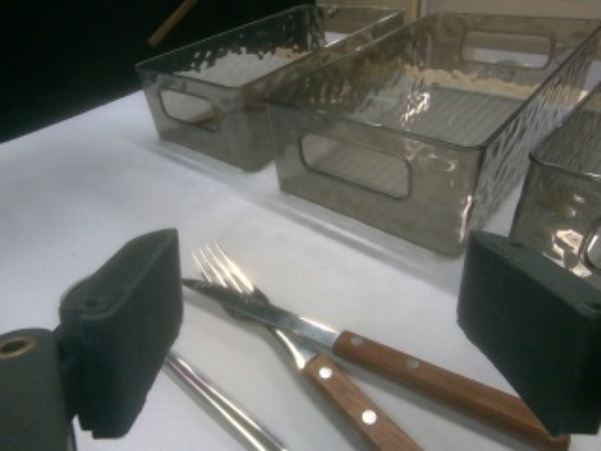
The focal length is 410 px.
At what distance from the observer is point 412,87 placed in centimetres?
45.6

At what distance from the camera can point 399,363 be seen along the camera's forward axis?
0.617 feet

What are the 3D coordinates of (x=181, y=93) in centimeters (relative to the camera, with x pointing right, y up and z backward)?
(-10.6, 11.8, -35.7)

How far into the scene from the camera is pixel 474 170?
21.3cm

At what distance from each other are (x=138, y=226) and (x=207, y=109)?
0.379 feet

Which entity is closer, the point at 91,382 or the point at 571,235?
the point at 91,382

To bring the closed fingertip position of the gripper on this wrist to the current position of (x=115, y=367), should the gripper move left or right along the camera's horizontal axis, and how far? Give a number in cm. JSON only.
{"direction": "left", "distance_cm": 3.3}

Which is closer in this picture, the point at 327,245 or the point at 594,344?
the point at 594,344

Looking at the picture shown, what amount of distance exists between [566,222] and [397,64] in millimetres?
286

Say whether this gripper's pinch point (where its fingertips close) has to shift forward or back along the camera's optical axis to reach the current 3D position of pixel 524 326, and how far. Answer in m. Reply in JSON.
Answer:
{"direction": "back", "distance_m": 0.031}

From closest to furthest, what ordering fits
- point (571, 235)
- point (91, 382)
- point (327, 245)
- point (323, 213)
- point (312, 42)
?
1. point (91, 382)
2. point (571, 235)
3. point (327, 245)
4. point (323, 213)
5. point (312, 42)

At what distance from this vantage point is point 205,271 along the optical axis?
0.265 m

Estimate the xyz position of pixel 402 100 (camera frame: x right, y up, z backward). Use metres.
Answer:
(0.109, 0.134, -0.441)

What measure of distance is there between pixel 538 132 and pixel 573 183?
0.131 m

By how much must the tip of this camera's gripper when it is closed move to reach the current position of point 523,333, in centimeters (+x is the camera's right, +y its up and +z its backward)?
(4.0, -1.5, 3.1)

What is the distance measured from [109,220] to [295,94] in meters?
0.178

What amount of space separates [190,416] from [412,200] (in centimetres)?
16.7

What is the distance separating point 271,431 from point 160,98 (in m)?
0.320

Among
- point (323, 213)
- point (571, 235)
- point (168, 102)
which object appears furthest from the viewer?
point (168, 102)

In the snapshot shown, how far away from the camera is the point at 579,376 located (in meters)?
0.071

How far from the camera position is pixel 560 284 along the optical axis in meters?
0.077

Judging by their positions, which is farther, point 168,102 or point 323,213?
point 168,102

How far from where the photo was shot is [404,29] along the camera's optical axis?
405mm

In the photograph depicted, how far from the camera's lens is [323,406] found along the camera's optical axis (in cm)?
18.8

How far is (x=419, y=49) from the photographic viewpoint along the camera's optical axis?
0.441m

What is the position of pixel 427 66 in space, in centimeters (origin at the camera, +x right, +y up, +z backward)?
(14.1, 17.8, -46.2)

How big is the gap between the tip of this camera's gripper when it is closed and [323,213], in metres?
0.190
